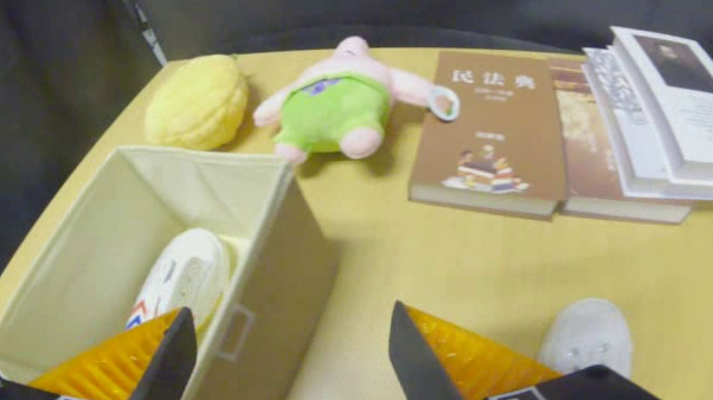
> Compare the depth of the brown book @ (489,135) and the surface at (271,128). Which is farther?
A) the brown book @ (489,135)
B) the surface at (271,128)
B
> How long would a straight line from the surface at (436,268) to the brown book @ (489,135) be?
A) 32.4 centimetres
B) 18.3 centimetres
B
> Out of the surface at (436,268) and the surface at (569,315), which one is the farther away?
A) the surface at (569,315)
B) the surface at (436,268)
B
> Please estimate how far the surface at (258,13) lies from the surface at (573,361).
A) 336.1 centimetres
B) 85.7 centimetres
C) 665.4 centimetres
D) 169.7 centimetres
B
